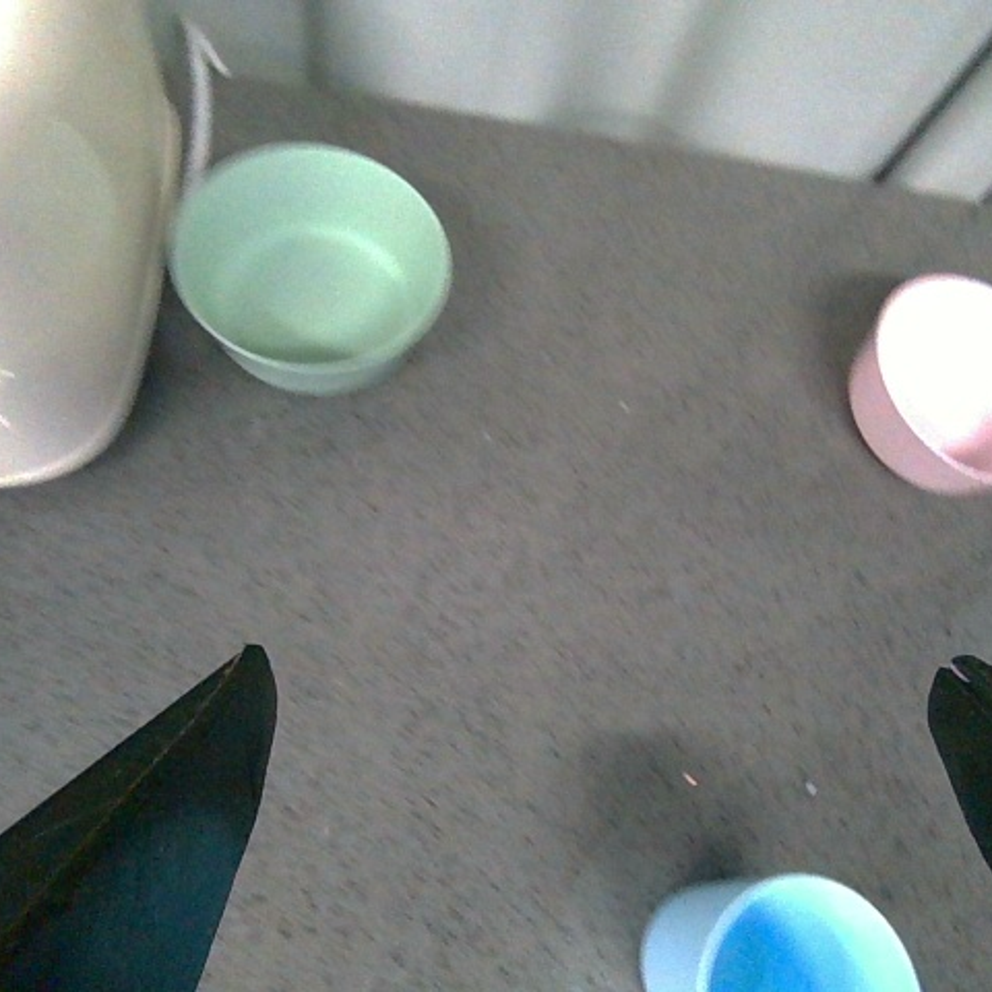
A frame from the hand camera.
- Is the smooth pale green bowl @ column 308, row 259 inside 18 cm of the manipulator's finger tips? (yes/no)
- no
